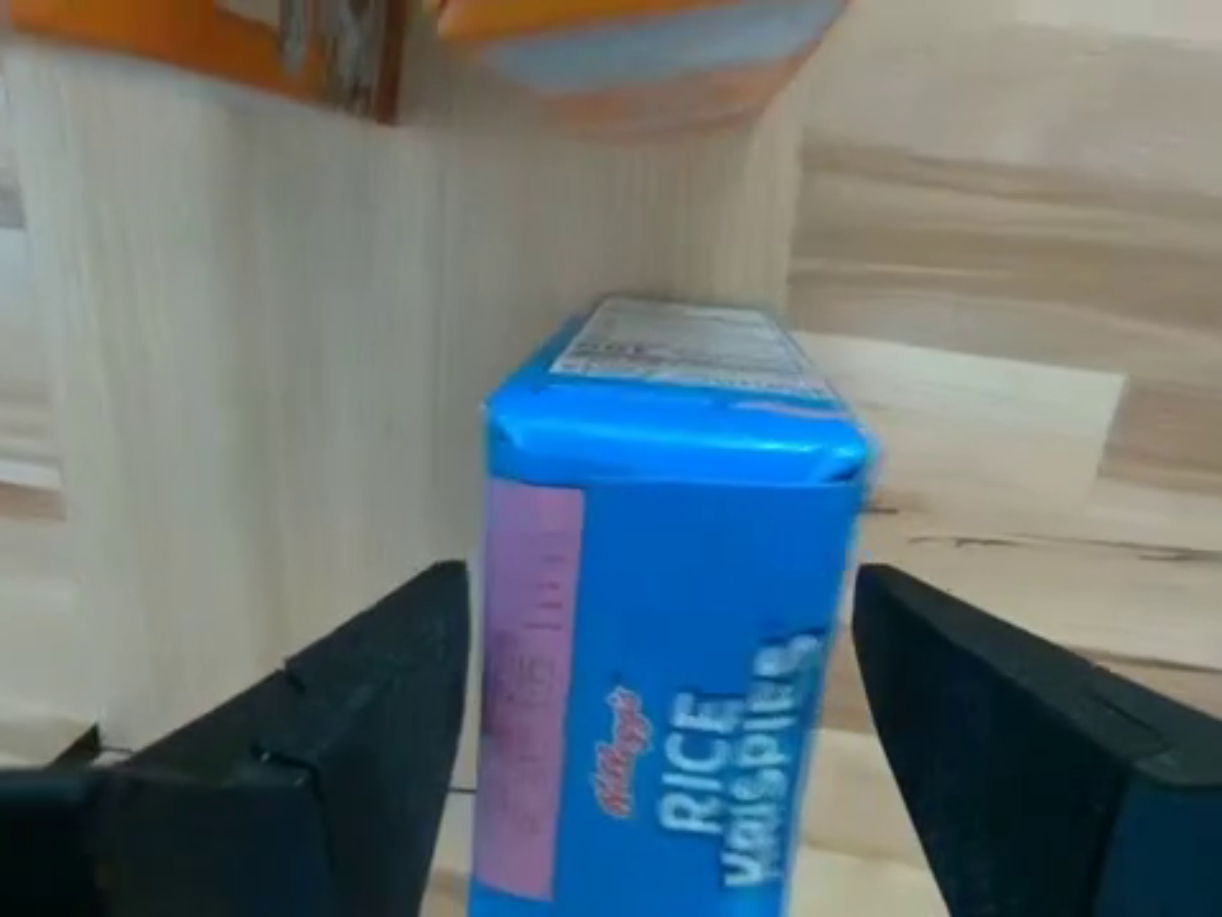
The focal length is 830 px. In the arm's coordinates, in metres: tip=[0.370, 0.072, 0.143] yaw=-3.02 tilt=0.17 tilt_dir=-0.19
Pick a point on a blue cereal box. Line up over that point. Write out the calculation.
Blue cereal box: pixel (673, 666)
Where the gripper would land: (677, 600)
Error right in the picture: about 0.001 m
Error up in the picture: about -0.002 m
Picture right, in the arm's axes = (cos(yaw), sin(yaw)) = (cos(-3.02), sin(-3.02)) = (-0.993, -0.121)
Picture up, in the arm's axes = (-sin(yaw), cos(yaw)) = (0.121, -0.993)
Move = error right * picture right + error up * picture up = 0.001 * (-0.993, -0.121) + (-0.002) * (0.121, -0.993) = (-0.001, 0.002) m
Target = tip + move = (0.370, 0.072) + (-0.001, 0.002) = (0.369, 0.074) m
Distance to move = sqrt((-0.001)^2 + 0.002^2) = 0.002 m
Lined up before the move (within 0.02 m)? 0.002 < 0.02, so yes
